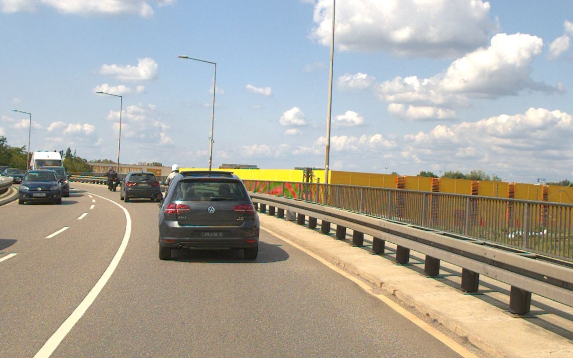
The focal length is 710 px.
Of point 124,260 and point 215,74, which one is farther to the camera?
point 215,74

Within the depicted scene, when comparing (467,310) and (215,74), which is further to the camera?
(215,74)

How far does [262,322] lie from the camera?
7.07 metres

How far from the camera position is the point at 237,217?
11.2 metres

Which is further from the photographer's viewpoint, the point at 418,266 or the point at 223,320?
the point at 418,266

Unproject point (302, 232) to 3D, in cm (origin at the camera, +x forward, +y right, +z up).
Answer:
(1677, 38, -119)

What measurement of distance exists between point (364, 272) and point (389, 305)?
2.45 m

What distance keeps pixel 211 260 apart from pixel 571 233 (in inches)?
231

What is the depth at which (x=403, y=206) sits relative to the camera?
19.4 m

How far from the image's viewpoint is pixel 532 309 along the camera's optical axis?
7.52 metres

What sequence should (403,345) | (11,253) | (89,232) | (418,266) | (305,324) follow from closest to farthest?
1. (403,345)
2. (305,324)
3. (418,266)
4. (11,253)
5. (89,232)

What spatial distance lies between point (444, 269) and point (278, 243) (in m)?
4.82

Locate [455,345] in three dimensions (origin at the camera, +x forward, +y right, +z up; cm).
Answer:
(638, 150, -141)

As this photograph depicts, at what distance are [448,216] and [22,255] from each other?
9428mm

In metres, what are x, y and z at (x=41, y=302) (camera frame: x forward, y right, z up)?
(8.02, -2.80, -1.35)

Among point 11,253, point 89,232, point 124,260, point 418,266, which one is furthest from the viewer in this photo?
point 89,232

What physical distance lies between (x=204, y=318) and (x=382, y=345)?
193cm

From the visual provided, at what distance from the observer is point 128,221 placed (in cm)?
2010

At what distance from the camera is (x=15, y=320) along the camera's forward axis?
7.01 metres

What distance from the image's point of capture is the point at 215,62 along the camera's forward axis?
47.8 m

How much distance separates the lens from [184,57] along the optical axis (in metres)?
46.9

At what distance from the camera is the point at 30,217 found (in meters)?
21.7

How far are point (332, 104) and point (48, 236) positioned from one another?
1454 centimetres
